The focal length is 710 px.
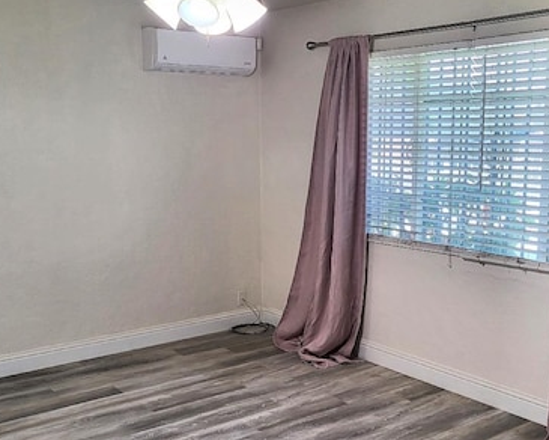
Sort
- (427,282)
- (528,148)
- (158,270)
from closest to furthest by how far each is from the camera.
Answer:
1. (528,148)
2. (427,282)
3. (158,270)

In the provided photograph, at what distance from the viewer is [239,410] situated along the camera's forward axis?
12.7ft

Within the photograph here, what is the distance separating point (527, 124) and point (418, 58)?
0.86 meters

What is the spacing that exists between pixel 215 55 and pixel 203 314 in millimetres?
1870

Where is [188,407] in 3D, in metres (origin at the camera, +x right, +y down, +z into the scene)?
(-0.47, 1.03, 3.92)

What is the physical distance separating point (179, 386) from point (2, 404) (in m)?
0.97

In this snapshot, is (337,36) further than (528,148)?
Yes

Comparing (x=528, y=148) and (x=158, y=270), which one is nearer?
(x=528, y=148)

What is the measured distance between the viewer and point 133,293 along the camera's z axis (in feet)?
16.3

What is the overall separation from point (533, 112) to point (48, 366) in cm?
328

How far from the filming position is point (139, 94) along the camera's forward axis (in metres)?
4.84

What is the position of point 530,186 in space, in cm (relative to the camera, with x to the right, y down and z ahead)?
(130, -17, 358)

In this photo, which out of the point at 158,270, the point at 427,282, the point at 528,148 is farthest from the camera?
the point at 158,270

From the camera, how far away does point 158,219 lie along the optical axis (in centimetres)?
502

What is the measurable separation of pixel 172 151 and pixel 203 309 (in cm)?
119

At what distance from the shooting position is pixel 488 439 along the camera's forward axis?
11.4 ft

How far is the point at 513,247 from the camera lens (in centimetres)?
368

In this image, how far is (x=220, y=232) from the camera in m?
5.33

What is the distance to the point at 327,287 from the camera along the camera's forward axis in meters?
4.76

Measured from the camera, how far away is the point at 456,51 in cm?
392

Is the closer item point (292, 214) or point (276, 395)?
point (276, 395)

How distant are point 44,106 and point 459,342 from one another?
288 cm

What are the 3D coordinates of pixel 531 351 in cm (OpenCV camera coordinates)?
(134, 69, 365)
